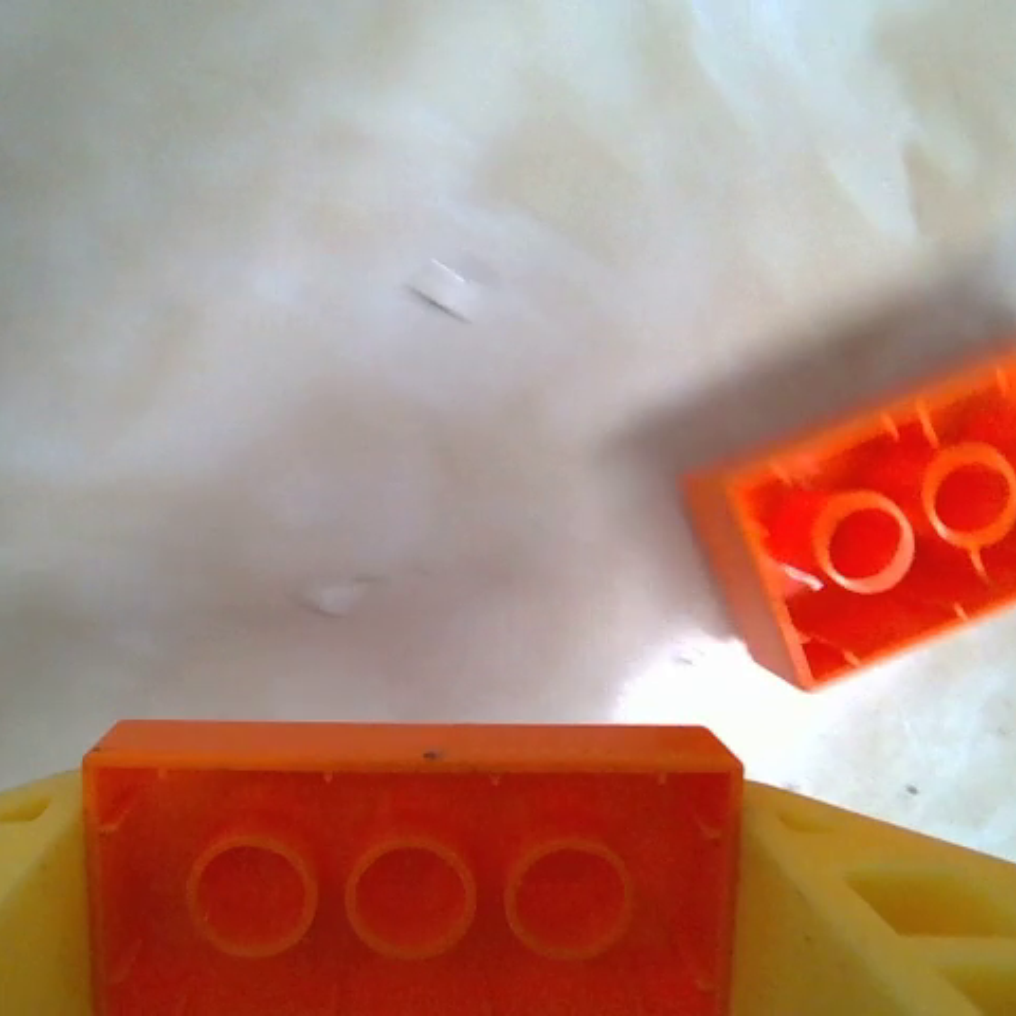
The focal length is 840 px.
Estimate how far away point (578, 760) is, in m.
0.08
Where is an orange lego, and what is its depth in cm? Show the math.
Location: (286, 868)
Edge pixels: (89, 868), (735, 868)
Span in pixels = 735 − 89 = 646 px
True span ≈ 6.0 cm
Depth = focal length × true span ÷ span in pixels = 840 × 6.0 ÷ 646 = 7.8 cm
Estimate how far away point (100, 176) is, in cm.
12.9
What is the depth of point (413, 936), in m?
0.07
